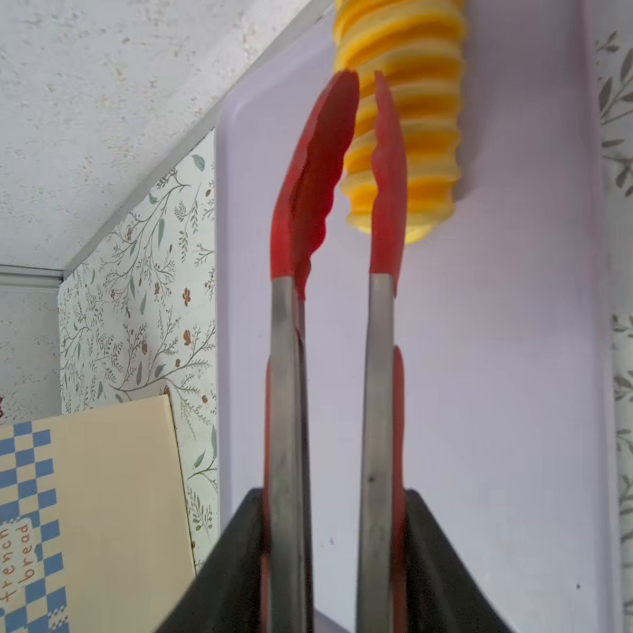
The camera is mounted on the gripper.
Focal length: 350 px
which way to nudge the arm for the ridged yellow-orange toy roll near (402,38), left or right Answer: right
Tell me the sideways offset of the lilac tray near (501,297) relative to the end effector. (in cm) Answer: right by 8.1 cm
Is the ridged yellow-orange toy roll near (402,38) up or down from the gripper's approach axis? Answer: up
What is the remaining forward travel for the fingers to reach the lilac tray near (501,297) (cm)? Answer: 9.0 cm
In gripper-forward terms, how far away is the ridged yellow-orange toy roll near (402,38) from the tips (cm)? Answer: 12.6 cm
